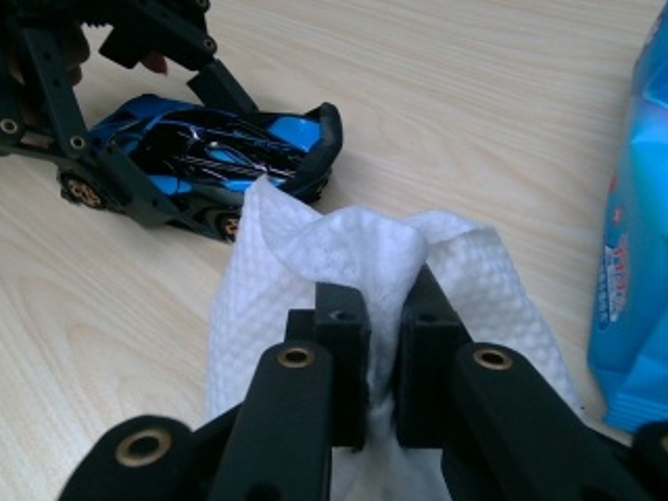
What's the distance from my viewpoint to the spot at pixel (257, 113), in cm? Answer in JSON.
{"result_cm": 22.4}
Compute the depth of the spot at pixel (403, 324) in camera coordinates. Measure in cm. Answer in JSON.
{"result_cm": 8.1}
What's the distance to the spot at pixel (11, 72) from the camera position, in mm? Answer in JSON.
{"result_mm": 159}
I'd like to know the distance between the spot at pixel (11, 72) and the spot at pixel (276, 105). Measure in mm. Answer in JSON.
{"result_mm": 138}
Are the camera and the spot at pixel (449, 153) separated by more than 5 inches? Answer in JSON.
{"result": true}
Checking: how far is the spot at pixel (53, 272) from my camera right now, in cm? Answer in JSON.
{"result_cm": 20.2}
